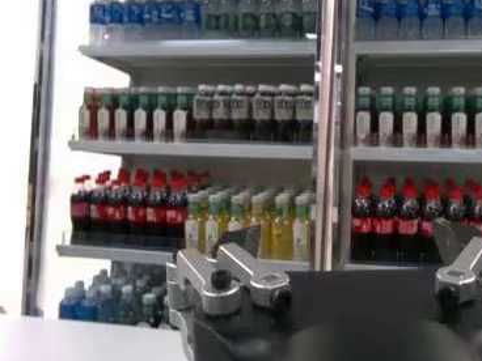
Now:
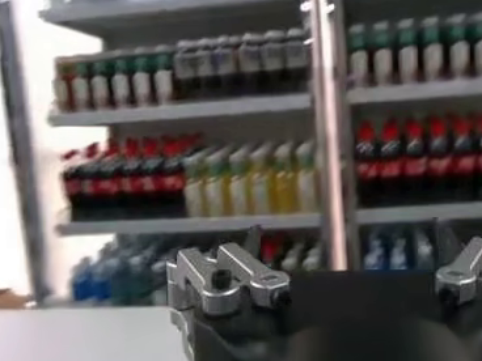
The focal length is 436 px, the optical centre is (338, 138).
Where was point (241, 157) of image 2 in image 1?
[242, 199]
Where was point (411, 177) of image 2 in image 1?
[404, 236]
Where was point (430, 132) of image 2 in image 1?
[425, 195]
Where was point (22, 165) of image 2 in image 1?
[37, 183]
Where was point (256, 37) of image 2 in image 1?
[270, 88]
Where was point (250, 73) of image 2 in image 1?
[261, 121]
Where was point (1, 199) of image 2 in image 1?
[11, 215]
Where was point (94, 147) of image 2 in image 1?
[107, 174]
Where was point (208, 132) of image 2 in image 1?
[215, 173]
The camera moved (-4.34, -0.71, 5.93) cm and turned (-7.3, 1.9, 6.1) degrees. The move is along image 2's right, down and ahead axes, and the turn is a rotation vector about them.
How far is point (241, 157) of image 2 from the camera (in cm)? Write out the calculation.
Same point in image 1: (242, 199)
Lens distortion: small
Without the rotation = (242, 199) rotated by (7.3, -1.9, -6.1) degrees = (232, 154)
Disparity in x = 232 − 241 = -9 px, too small to triangulate
Estimated depth ≈ 134.1 cm
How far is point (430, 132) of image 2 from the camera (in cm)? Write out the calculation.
Same point in image 1: (425, 195)
Lens distortion: small
Without the rotation = (425, 195) rotated by (7.3, -1.9, -6.1) degrees = (412, 130)
Disparity in x = 412 − 430 = -18 px
Pixels from centre = 412 − 338 = 74 px
Depth = (focal length × move right − pixels from centre × move ahead) ÷ disparity = (436 × (-4.34) − 74 × 5.93) ÷ (-18) = (-1892.24 − 438.82) ÷ (-18) = -2331.06 ÷ (-18) = 129.5 cm
